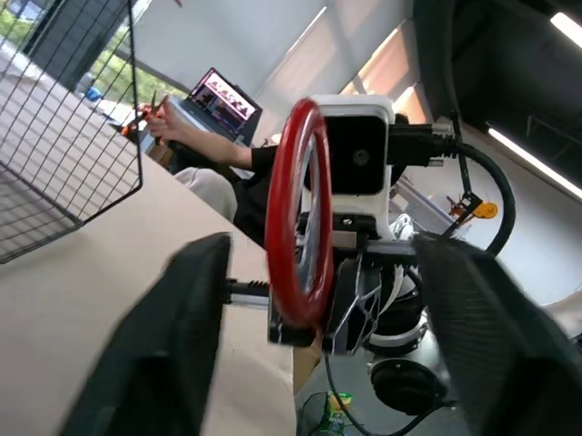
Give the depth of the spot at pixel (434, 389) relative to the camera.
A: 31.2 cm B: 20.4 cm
A
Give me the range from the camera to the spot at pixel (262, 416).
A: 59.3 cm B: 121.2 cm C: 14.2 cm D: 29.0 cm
D
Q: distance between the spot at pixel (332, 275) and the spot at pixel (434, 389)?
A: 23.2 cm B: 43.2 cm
A
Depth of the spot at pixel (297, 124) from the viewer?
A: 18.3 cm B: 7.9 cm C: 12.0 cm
B
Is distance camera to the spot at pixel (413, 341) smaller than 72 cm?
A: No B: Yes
B
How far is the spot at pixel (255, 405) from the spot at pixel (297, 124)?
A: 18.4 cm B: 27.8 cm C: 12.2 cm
B
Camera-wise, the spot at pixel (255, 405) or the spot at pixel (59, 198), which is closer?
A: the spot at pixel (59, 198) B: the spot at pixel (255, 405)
B
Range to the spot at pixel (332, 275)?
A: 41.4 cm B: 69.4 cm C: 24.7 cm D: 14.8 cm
D
